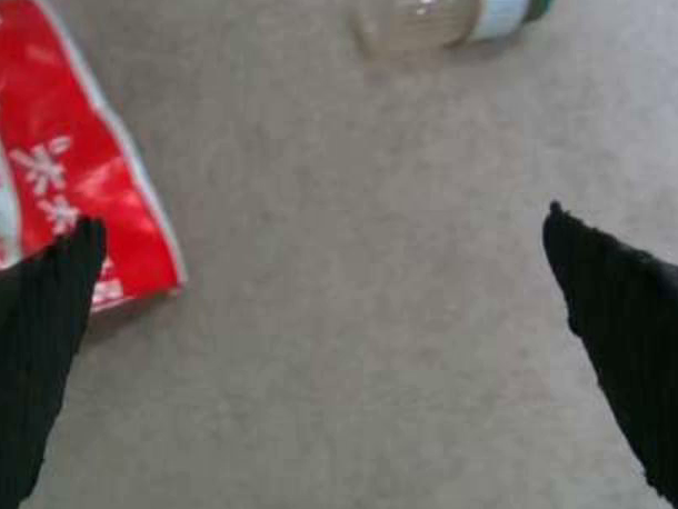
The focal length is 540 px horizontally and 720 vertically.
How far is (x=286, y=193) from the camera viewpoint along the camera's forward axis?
12.57 inches

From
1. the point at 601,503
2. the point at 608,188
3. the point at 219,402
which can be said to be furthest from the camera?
the point at 608,188

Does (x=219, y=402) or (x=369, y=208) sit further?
(x=369, y=208)

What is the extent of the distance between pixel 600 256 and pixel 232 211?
8.72 inches

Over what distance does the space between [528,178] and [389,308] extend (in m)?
0.15

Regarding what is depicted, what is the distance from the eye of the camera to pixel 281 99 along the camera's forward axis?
339 mm

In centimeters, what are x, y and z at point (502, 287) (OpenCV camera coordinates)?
(10.5, 1.5, 36.0)

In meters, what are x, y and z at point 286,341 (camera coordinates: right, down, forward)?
(-0.028, 0.035, 0.290)

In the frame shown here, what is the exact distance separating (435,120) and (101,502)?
0.905 ft

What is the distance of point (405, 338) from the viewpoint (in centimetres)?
32.0

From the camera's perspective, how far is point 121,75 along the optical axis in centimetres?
30.0

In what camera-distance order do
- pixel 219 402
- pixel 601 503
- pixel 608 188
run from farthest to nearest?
1. pixel 608 188
2. pixel 601 503
3. pixel 219 402

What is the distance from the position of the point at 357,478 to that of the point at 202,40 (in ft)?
0.70

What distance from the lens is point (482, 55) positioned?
16.75 inches

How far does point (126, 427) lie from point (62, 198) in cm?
8.7

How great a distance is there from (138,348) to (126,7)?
16.1 cm

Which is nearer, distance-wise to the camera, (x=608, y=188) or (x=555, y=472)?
(x=555, y=472)

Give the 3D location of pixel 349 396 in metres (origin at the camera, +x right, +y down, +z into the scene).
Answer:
(0.005, 0.057, 0.295)

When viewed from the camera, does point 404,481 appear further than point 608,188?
No

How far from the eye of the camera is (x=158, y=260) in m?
0.27

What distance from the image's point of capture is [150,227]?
10.56 inches

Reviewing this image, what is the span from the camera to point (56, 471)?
22.8cm

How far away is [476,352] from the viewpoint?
0.34 meters
